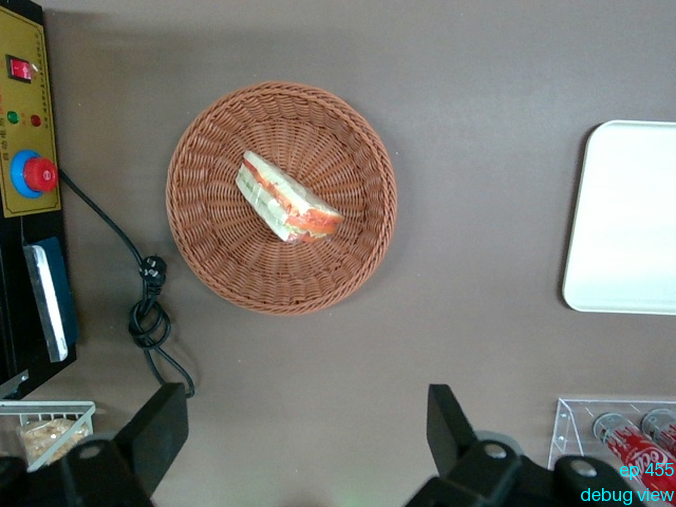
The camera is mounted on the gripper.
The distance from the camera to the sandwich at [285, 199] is 46 cm.
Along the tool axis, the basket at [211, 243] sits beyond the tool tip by 41 cm.
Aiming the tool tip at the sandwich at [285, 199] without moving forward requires 5 cm to the left and 7 cm up.
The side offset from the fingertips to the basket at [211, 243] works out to 16 cm to the left.
